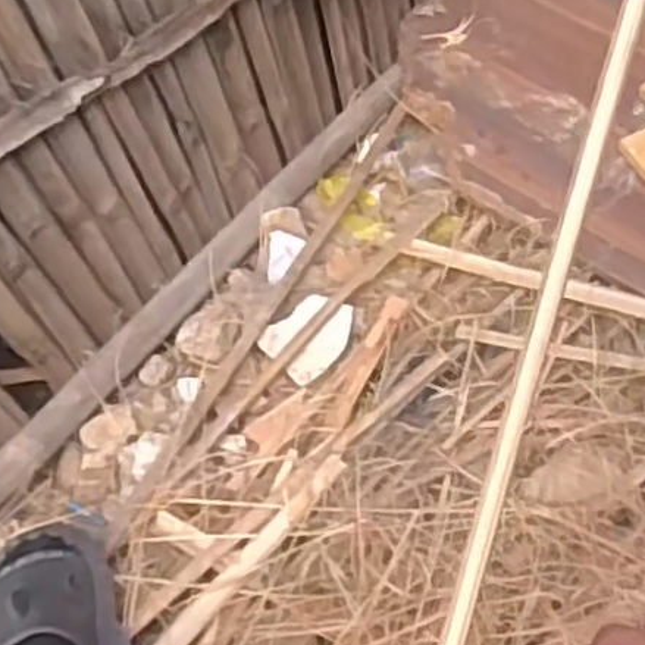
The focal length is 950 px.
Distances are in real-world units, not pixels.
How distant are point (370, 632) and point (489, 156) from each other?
63.3cm

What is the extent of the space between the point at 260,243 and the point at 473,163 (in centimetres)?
28.9

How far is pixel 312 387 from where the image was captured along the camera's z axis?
108.4 centimetres

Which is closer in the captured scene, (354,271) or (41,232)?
(41,232)

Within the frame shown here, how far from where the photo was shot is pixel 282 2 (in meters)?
1.148

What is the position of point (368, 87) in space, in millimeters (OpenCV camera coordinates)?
(66, -334, 1332)

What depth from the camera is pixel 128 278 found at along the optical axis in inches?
44.60

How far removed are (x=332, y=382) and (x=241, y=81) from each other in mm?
382

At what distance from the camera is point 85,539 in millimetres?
976

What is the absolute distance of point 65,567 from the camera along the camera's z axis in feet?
3.049

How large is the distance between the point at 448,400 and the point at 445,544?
6.87 inches

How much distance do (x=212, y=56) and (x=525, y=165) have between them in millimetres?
421

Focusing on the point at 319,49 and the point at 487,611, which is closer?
the point at 487,611

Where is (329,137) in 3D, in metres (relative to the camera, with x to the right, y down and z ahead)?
(0.012, -0.255, 1.301)

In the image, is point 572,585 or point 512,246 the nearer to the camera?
point 572,585

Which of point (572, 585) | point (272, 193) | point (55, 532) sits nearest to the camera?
point (572, 585)

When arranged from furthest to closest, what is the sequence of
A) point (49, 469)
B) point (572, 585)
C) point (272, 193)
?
point (272, 193) > point (49, 469) > point (572, 585)

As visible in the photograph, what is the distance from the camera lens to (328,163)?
128.0 cm

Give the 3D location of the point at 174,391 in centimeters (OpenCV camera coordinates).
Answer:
(-16.7, 7.8, 111.8)

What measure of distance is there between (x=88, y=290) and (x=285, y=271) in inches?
9.05

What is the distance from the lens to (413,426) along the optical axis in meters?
1.014

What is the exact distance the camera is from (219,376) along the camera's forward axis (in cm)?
109.7

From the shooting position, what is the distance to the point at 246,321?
1.138 metres
